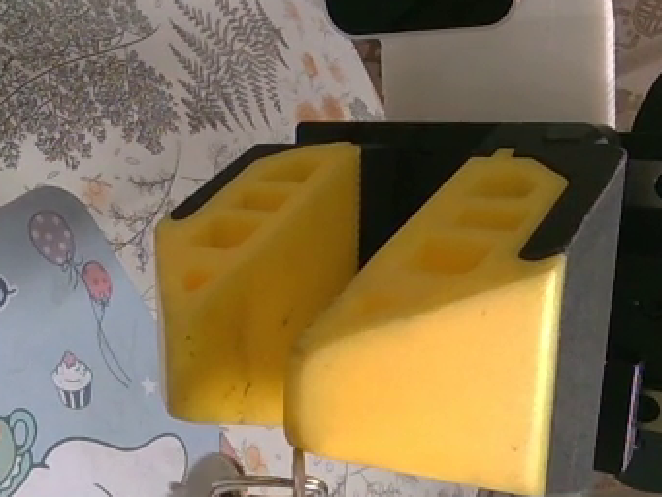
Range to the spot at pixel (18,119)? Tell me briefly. 0.324 m from the camera.
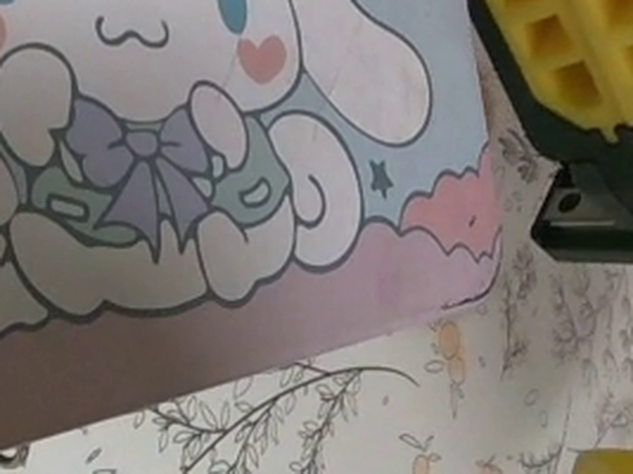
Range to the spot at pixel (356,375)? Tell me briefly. 0.256 m from the camera.
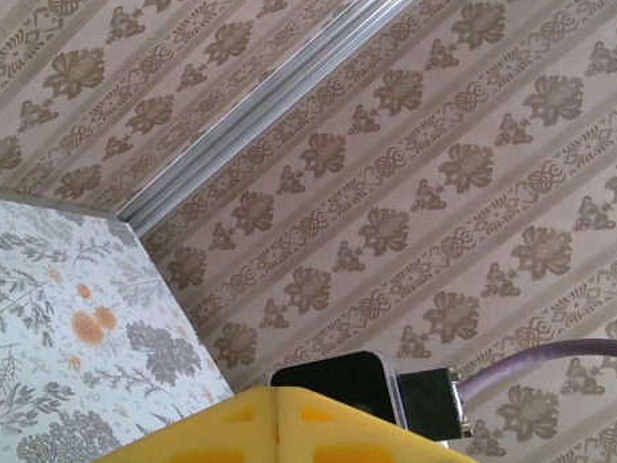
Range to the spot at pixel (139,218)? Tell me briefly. 0.799 m from the camera.
